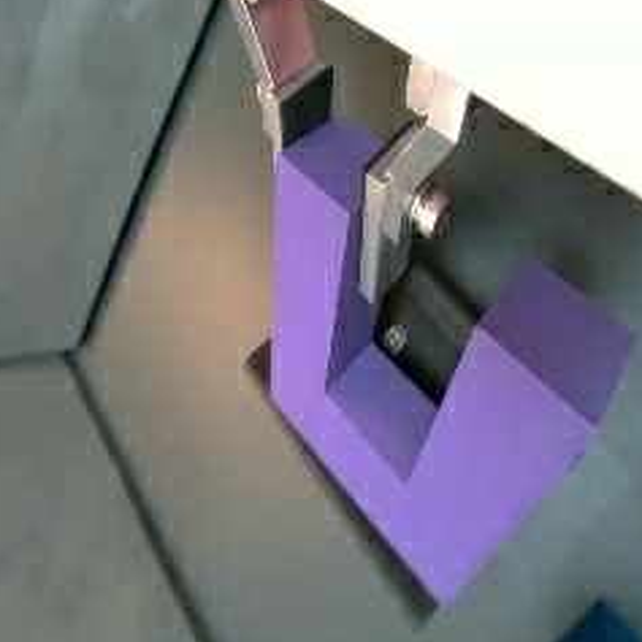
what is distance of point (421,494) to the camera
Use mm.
140
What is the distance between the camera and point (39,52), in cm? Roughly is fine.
26
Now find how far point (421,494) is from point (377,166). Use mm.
81
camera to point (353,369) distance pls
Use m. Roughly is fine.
0.17
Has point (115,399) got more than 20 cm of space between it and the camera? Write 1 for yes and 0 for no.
1
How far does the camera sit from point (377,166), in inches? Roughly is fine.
4
